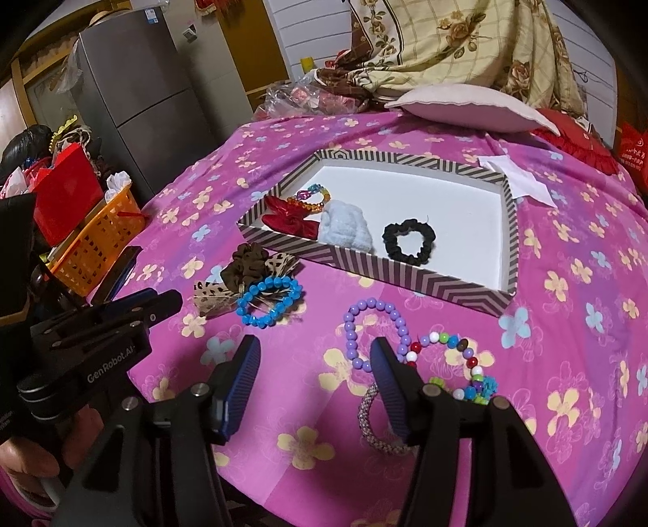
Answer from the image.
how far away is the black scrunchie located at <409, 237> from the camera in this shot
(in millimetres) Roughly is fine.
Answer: 275 mm.
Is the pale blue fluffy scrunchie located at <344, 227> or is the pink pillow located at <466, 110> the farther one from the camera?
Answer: The pink pillow.
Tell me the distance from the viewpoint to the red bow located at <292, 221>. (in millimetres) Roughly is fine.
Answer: 306 mm.
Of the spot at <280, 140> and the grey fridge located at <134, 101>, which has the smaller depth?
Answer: The spot at <280, 140>.
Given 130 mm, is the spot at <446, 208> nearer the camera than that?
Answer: No.
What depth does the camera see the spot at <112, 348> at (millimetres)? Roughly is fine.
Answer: 85 mm.
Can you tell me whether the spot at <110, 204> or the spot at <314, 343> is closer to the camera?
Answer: The spot at <314, 343>.
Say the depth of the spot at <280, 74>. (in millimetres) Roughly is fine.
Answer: 1033 mm.
